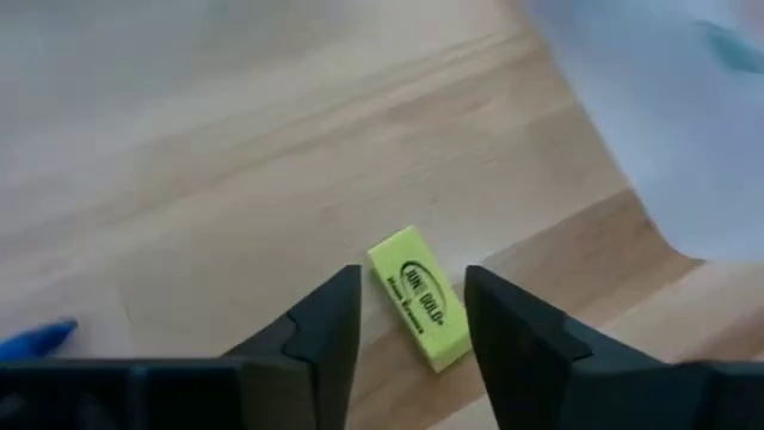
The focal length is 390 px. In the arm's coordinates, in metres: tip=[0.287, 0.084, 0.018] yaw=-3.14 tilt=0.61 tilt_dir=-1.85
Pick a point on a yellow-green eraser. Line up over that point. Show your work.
Yellow-green eraser: pixel (414, 281)
Spot straight below the gripper: (397, 290)
Error right in the picture ≈ 0.006 m
Error up in the picture ≈ 0.003 m
Picture right, in the arm's axes = (cos(yaw), sin(yaw)) = (cos(-3.14), sin(-3.14)) = (-1.000, -0.002)
Picture up, in the arm's axes = (-sin(yaw), cos(yaw)) = (0.002, -1.000)
Move = error right × picture right + error up × picture up = 0.006 × (-1.000, -0.002) + 0.003 × (0.002, -1.000) = (-0.006, -0.003) m
Goal = tip + move = (0.287, 0.084) + (-0.006, -0.003) = (0.281, 0.081) m
Length of the move = √((-0.006)² + (-0.003)²) = 0.007 m
Lined up already (within 0.02 m)? 0.007 < 0.02, so yes
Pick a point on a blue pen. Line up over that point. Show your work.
Blue pen: pixel (30, 345)
Spot straight below the gripper: (397, 290)
Error right in the picture ≈ -0.113 m
Error up in the picture ≈ -0.018 m
Picture right, in the arm's axes = (cos(yaw), sin(yaw)) = (cos(-3.14), sin(-3.14)) = (-1.000, -0.002)
Picture up, in the arm's axes = (-sin(yaw), cos(yaw)) = (0.002, -1.000)
Move = error right × picture right + error up × picture up = -0.113 × (-1.000, -0.002) + (-0.018) × (0.002, -1.000) = (0.113, 0.018) m
Goal = tip + move = (0.287, 0.084) + (0.113, 0.018) = (0.400, 0.102) m
Length of the move = √(0.113² + 0.018²) = 0.114 m
Lined up already (within 0.02 m)? 0.114 ≥ 0.02, so no
